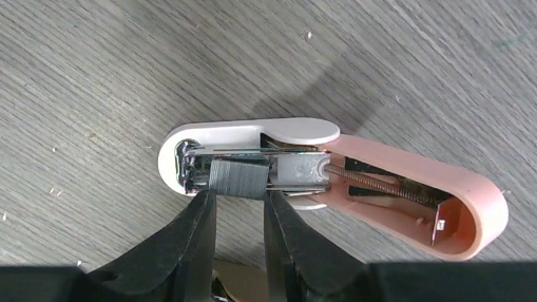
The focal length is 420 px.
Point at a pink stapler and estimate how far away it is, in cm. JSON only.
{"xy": [439, 206], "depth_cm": 11.5}
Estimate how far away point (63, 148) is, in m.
0.16
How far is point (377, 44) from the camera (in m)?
0.16
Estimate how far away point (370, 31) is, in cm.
15.4
